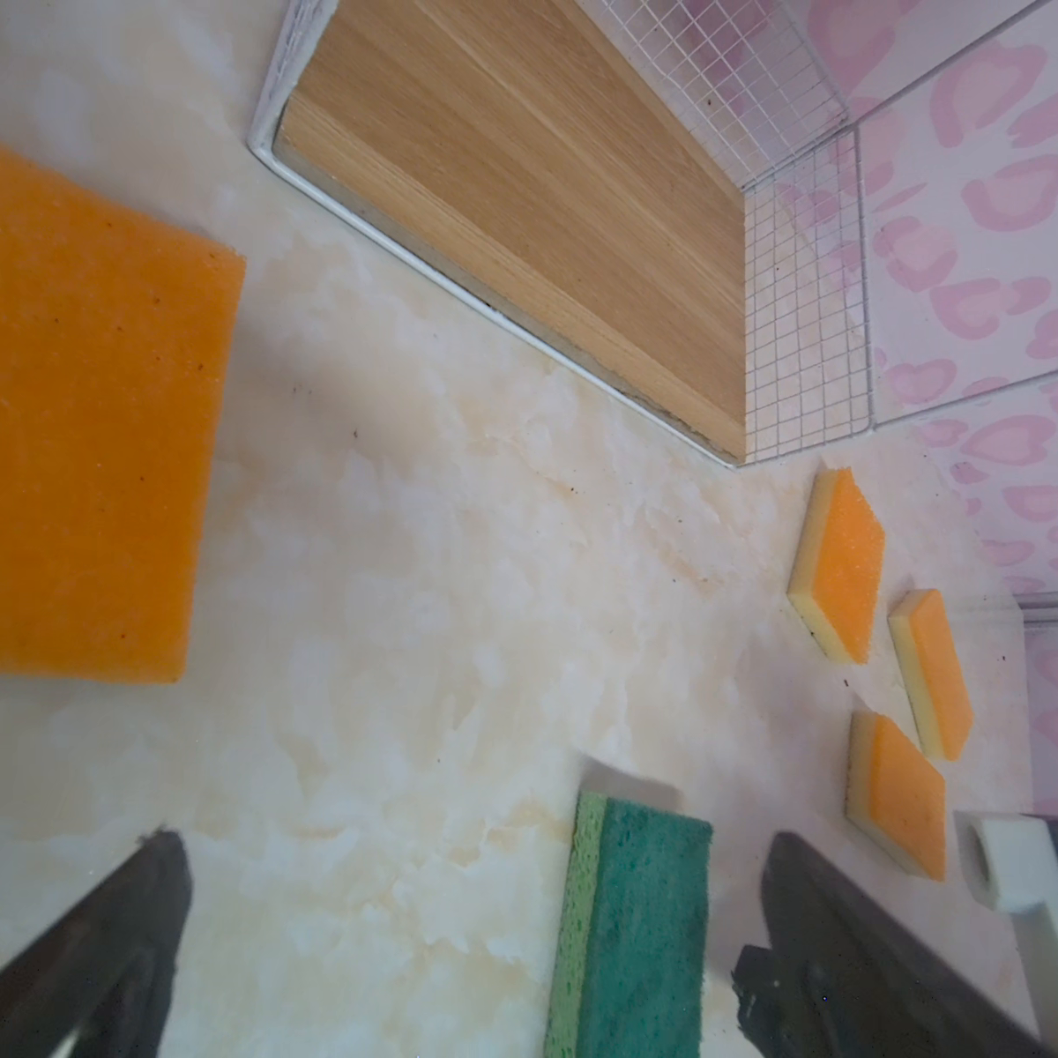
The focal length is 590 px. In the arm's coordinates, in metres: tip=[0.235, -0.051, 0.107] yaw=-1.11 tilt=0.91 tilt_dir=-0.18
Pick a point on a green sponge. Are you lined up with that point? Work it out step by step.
Green sponge: at (636, 894)
Going straight down, the gripper lands at: (246, 781)
Gap right in the picture ≈ 0.150 m
Gap up in the picture ≈ -0.053 m
Picture right, in the arm's axes = (cos(yaw), sin(yaw)) = (cos(-1.11), sin(-1.11)) = (0.445, -0.896)
Picture up, in the arm's axes = (-sin(yaw), cos(yaw)) = (0.896, 0.445)
Move = gap right × picture right + gap up × picture up = 0.150 × (0.445, -0.896) + (-0.053) × (0.896, 0.445) = (0.019, -0.158) m
Target = tip + move = (0.235, -0.051) + (0.019, -0.158) = (0.254, -0.209) m
Distance to move = √(0.019² + (-0.158)²) = 0.159 m
Lined up (within 0.02 m)? 0.159 ≥ 0.02, so no
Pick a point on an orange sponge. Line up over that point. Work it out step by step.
Orange sponge: at (7, 553)
Going straight down, the gripper lands at: (246, 781)
Gap right in the picture ≈ -0.064 m
Gap up in the picture ≈ 0.054 m
Picture right, in the arm's axes = (cos(yaw), sin(yaw)) = (cos(-1.11), sin(-1.11)) = (0.445, -0.896)
Picture up, in the arm's axes = (-sin(yaw), cos(yaw)) = (0.896, 0.445)
Move = gap right × picture right + gap up × picture up = -0.064 × (0.445, -0.896) + 0.054 × (0.896, 0.445) = (0.020, 0.081) m
Target = tip + move = (0.235, -0.051) + (0.020, 0.081) = (0.255, 0.030) m
Distance to move = √(0.020² + 0.081²) = 0.083 m
Lined up before moving (within 0.02 m)? 0.083 ≥ 0.02, so no
